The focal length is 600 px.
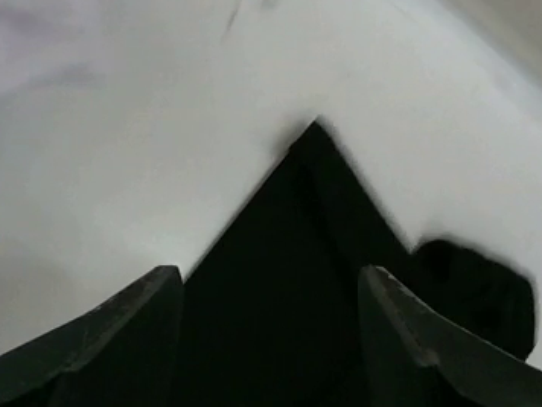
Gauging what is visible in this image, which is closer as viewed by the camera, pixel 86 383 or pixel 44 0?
pixel 86 383

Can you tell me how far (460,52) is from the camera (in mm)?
315

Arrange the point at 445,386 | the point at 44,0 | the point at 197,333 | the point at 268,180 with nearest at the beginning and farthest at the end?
the point at 445,386
the point at 44,0
the point at 197,333
the point at 268,180

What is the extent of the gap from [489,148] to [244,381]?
180 mm

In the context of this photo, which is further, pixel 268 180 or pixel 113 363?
pixel 268 180

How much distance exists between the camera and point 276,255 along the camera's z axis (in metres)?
0.255

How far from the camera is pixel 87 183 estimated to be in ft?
0.746

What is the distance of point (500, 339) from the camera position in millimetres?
291

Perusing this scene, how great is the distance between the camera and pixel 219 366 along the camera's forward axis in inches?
9.43

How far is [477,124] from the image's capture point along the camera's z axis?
0.315 meters

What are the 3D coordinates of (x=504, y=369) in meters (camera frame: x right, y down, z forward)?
(0.032, 0.023, 0.079)

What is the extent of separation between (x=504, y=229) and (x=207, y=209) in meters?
0.167

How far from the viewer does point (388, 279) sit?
0.127 m

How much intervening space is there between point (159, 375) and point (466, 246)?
0.213 metres

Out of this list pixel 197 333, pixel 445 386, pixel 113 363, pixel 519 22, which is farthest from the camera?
pixel 519 22

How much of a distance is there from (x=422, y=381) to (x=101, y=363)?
0.160ft

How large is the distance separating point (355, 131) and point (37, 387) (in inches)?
8.86

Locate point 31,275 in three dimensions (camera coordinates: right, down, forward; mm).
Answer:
(-86, 26, 215)

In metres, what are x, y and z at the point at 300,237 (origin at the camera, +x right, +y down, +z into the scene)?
(0.013, 0.015, 0.260)

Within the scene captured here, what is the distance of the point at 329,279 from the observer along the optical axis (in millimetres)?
264

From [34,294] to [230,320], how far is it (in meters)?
0.076

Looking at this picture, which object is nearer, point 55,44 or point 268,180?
point 55,44

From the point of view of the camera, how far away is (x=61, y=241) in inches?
8.71
